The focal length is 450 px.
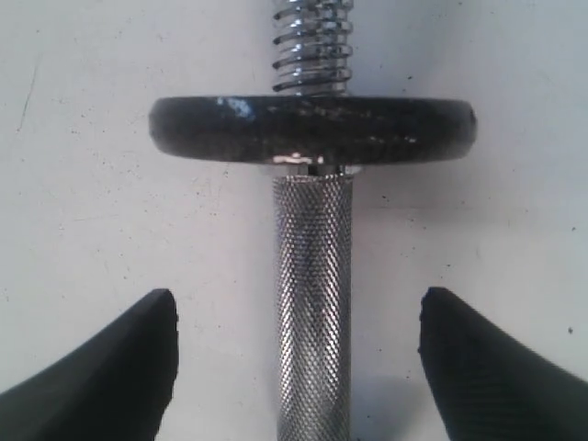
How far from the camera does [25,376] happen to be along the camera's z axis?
0.879 feet

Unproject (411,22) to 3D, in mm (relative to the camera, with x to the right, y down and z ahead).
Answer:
(42, -63, 162)

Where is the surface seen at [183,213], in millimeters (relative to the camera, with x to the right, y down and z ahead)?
(-51, 6, 210)

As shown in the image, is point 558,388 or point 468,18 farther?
point 468,18

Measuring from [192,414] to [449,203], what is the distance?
0.526 ft

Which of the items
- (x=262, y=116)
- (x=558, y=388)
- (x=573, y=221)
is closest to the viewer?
(x=558, y=388)

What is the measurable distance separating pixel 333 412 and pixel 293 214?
6.3cm

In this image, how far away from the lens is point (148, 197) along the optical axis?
0.216 meters

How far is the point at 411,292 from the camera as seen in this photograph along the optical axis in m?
0.177

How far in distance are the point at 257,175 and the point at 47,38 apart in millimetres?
130

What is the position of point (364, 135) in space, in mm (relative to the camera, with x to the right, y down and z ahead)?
(15, -13, 93)

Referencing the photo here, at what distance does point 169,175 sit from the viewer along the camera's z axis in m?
0.210

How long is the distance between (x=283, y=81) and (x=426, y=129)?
0.160 ft

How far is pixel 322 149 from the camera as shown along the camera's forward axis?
9.3 cm

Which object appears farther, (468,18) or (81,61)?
(81,61)

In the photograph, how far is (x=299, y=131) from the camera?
0.302 feet

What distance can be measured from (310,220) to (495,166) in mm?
74

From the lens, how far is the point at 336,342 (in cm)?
13.6

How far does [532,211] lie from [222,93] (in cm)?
12.8

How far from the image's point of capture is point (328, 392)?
13.9 centimetres

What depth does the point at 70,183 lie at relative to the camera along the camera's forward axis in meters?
0.233

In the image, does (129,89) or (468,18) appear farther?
(129,89)

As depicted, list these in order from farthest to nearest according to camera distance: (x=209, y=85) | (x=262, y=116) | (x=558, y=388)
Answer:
(x=209, y=85)
(x=262, y=116)
(x=558, y=388)
